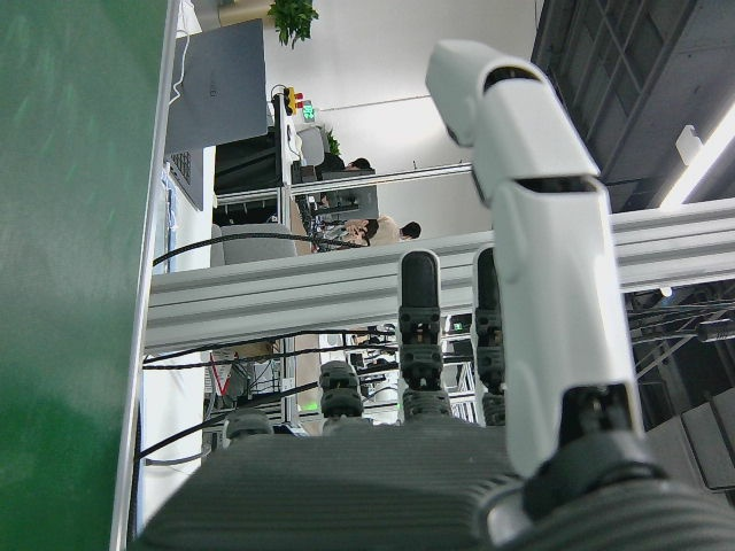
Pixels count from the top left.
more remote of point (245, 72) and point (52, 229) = point (245, 72)
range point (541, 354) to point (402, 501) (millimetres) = 32
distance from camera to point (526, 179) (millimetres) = 90
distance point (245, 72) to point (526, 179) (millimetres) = 1122
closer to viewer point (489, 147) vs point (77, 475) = point (489, 147)
